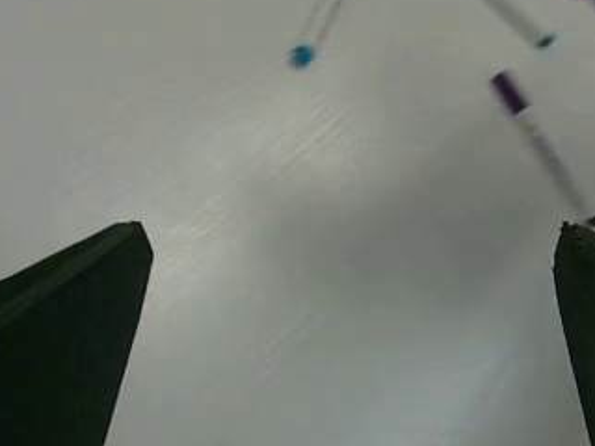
Along the camera's viewing axis, pixel (71, 181) is 0.386 meters out.
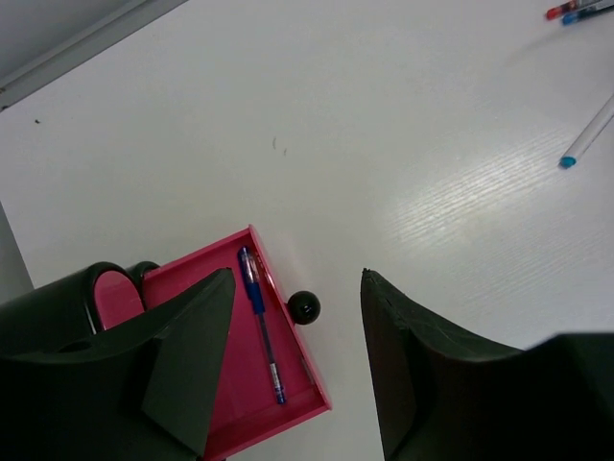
Along the camera's viewing axis, pixel (41, 31) is 0.470 meters out.
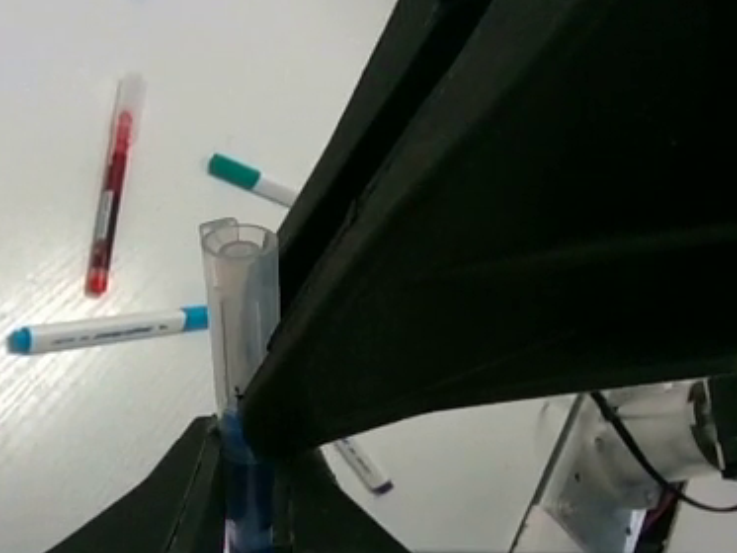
Along the camera's viewing axis, pixel (34, 506) is 0.342 meters out.
